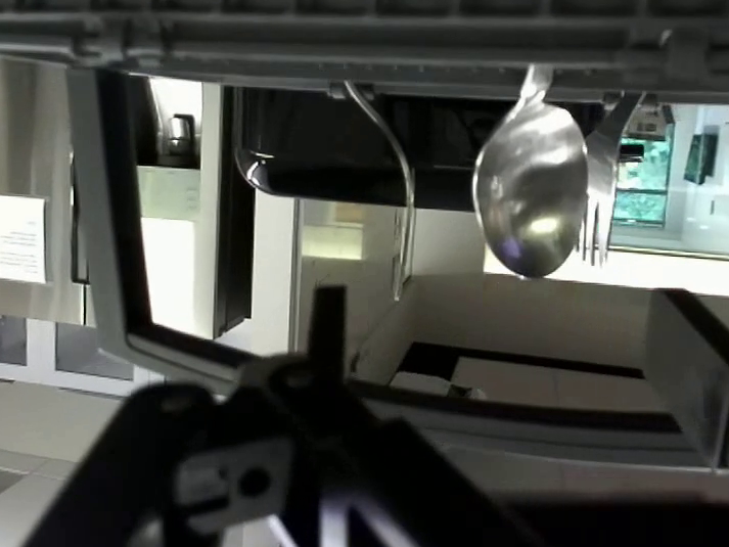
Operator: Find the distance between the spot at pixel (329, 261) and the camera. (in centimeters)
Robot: The depth is 303.5 cm.
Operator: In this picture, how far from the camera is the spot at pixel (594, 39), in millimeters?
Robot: 117 mm, roughly.
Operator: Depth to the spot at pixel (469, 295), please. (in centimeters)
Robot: The camera is 497.9 cm from the spot at pixel (469, 295).
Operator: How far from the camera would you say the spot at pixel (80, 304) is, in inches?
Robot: Its depth is about 100.6 in.
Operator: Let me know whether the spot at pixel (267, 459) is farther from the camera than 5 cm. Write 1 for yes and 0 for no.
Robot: 1
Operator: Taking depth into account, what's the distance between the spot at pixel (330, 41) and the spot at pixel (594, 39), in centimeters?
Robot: Roughly 4.4 cm in a straight line.
